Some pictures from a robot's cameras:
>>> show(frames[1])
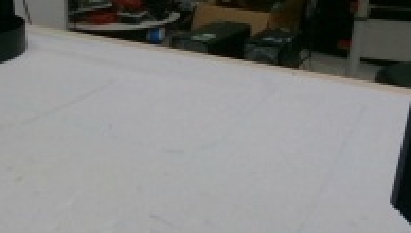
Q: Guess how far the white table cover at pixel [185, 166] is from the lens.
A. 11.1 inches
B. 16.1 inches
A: A.
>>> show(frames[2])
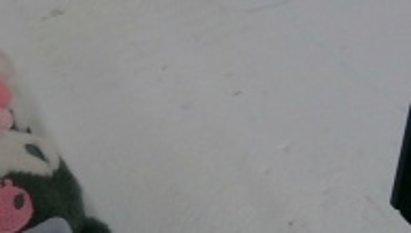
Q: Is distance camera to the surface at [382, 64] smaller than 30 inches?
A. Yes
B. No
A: A.
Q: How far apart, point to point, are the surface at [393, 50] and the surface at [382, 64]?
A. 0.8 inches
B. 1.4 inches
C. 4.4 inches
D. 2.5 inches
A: A.
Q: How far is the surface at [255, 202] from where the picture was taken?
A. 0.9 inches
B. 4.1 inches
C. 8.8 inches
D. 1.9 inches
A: C.
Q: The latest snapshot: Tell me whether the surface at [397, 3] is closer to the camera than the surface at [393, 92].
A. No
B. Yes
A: A.
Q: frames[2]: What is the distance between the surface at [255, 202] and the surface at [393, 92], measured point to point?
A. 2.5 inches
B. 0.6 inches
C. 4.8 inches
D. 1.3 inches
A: C.
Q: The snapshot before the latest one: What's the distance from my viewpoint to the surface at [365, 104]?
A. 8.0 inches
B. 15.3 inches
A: B.
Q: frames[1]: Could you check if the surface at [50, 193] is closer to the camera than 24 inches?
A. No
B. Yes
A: B.
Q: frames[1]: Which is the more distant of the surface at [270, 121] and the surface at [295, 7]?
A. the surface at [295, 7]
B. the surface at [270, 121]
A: A.
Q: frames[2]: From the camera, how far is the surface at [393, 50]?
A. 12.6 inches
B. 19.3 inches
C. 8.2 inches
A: A.
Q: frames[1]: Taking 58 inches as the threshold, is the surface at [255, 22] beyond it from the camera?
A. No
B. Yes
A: B.
